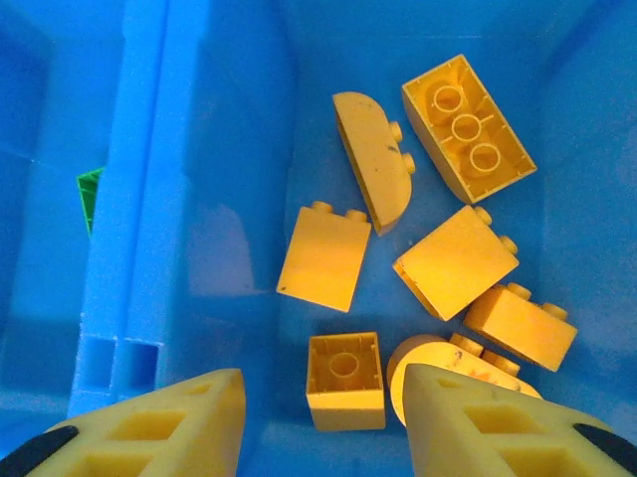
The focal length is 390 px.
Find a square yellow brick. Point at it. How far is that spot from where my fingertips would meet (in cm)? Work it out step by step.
Where the fingertips would meet: pixel (324, 385), depth ≈ 9.3 cm
Square yellow brick: pixel (344, 380), depth ≈ 16.5 cm
Forward = object depth - fingertip depth = 16.5 - 9.3 = 7.2 cm
Right of the fingertips ≈ 1.0 cm
Down from the fingertips ≈ 2.5 cm
Straight-line distance = sqrt(forward^2 + right^2 + down^2) = sqrt(7.2^2 + 1.0^2 + 2.5^2) = 7.7 cm
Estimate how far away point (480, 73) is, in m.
0.193
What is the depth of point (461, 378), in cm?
8.1
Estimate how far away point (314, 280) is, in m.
0.165
